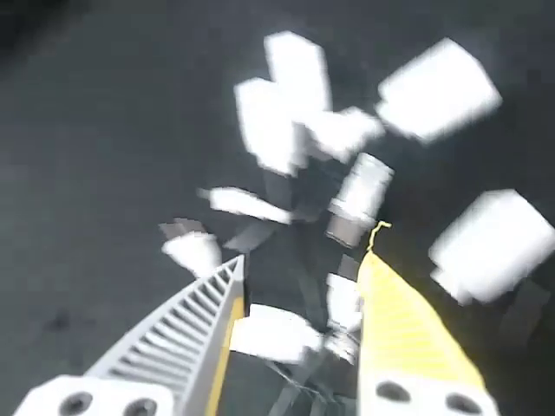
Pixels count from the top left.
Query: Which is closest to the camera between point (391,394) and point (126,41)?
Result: point (391,394)
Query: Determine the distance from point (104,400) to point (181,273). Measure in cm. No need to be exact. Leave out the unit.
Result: 22
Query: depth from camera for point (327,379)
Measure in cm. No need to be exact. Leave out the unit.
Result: 23
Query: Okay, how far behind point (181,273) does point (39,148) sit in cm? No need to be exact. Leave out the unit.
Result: 10
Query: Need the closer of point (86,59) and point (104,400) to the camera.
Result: point (104,400)
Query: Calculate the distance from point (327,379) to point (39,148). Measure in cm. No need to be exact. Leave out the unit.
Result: 33
